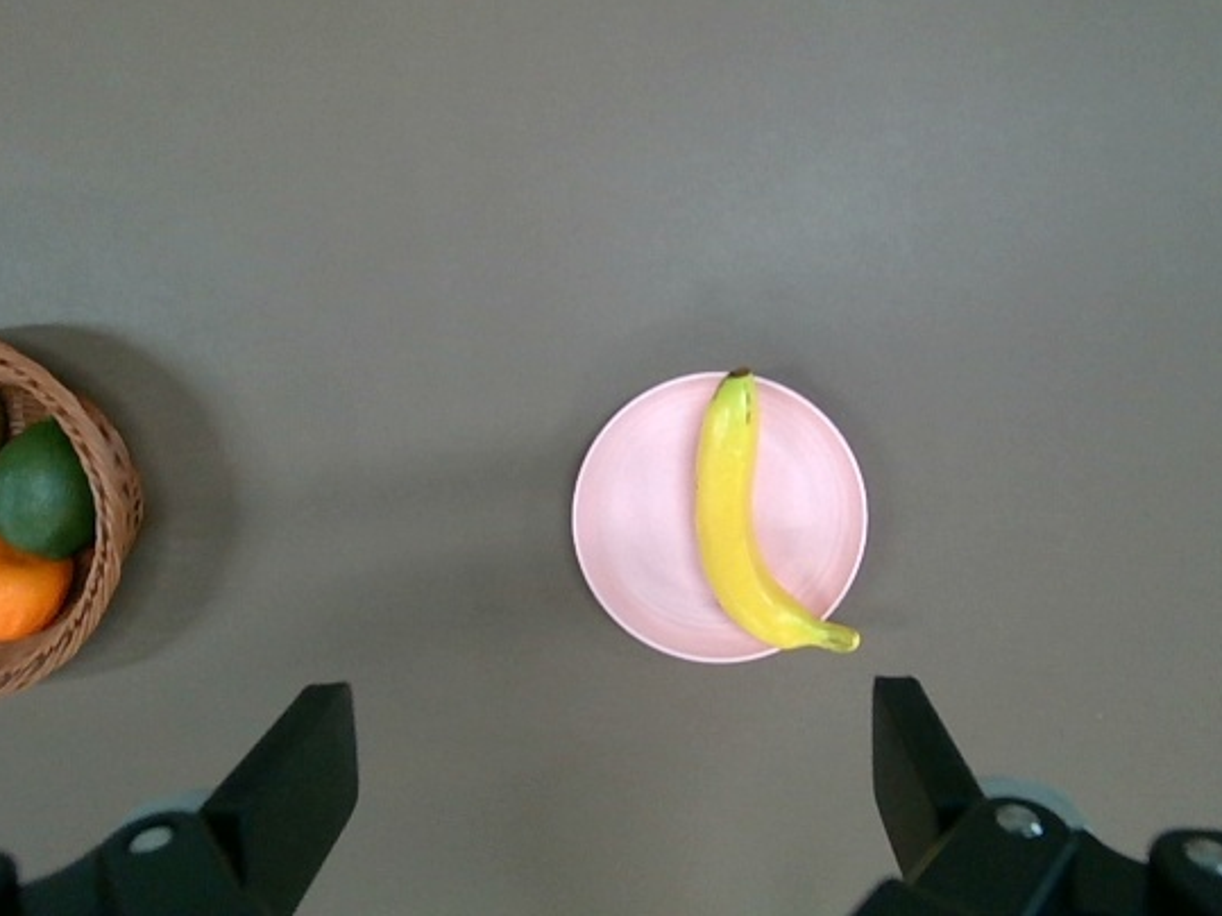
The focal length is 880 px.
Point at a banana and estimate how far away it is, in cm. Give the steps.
Pixel: (753, 599)
Endpoints: (705, 414), (799, 648)
Size in pixels = √((799 − 705)² + (648 − 414)²) = 252 px
Physical size ≈ 16.8 cm
Depth = focal length × physical size / size in pixels = 880 × 16.8 / 252 = 58.7 cm
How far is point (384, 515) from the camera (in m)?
0.615
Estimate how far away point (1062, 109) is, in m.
0.585
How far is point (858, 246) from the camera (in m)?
0.595
